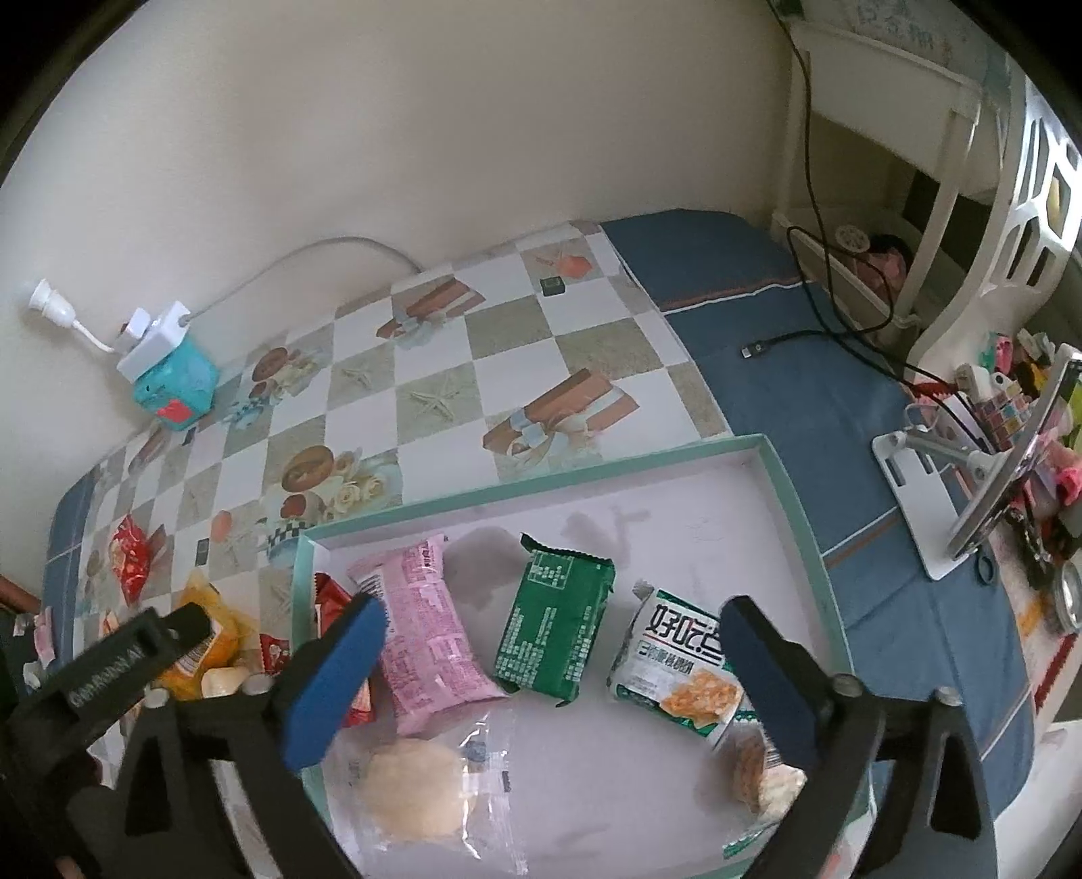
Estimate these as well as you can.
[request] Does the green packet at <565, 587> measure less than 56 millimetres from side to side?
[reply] yes
